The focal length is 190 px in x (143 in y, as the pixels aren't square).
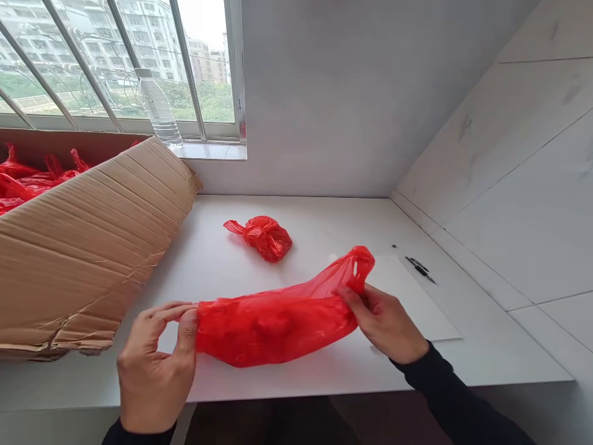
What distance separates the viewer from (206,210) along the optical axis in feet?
1.830

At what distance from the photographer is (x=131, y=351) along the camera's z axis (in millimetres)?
168

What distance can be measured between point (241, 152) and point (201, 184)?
185mm

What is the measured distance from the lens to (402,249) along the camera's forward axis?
54.3 cm

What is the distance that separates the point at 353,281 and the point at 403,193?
575mm

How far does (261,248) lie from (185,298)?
0.846 feet

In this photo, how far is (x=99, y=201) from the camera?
0.857ft

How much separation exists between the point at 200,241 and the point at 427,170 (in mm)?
699

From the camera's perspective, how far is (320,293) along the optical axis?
0.288 m

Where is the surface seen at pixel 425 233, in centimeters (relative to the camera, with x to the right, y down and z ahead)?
(37.0, 4.3, 61.9)

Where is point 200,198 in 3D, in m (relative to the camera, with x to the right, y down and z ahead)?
(-0.305, -0.100, 0.583)

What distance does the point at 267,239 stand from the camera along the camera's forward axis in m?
0.412

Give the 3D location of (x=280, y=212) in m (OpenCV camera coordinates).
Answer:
(-0.053, -0.042, 0.599)

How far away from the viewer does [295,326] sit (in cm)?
30.6

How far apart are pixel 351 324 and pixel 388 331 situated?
0.159ft

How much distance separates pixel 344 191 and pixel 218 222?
446 millimetres

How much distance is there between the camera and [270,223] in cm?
47.6

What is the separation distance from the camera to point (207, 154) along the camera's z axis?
0.667 metres
